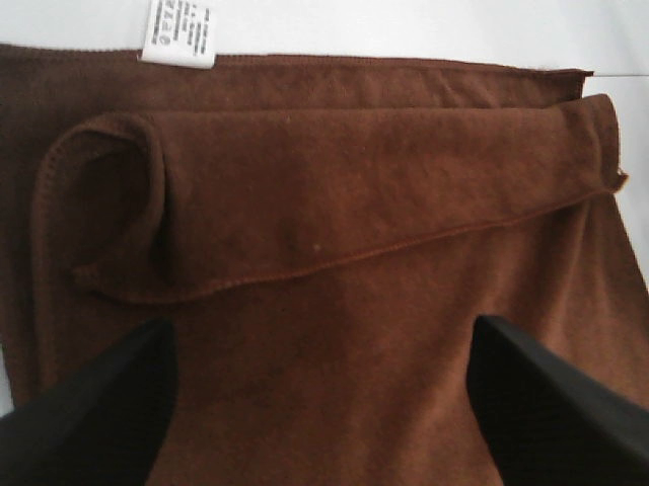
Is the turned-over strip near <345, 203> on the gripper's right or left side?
right
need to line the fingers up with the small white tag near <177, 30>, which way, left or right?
left
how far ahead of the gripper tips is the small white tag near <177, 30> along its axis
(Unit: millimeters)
102 mm
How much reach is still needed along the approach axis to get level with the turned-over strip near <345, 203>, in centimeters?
10.8 cm
